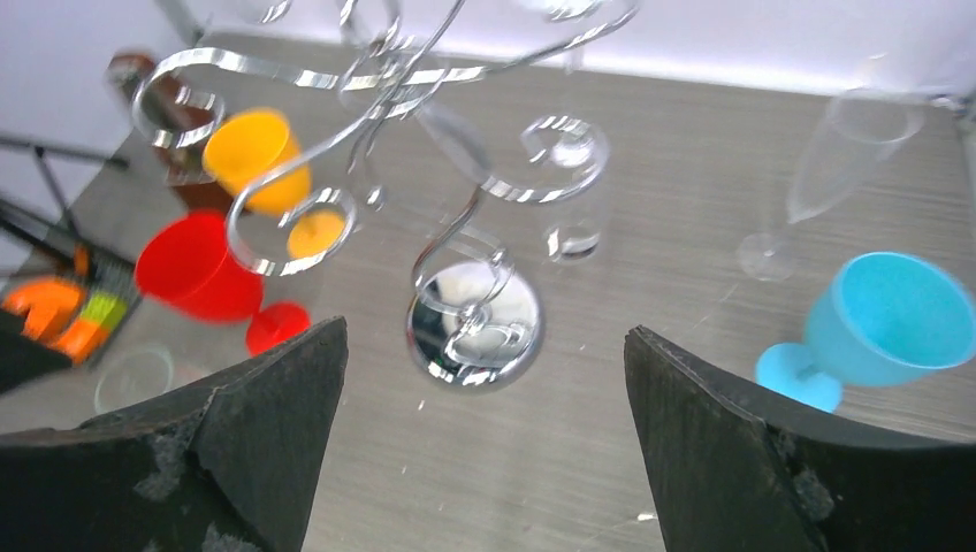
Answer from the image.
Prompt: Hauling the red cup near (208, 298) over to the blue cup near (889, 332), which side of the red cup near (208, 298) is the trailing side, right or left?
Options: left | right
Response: left

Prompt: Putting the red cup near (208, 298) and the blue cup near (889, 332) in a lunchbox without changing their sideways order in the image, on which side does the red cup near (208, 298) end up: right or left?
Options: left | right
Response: left

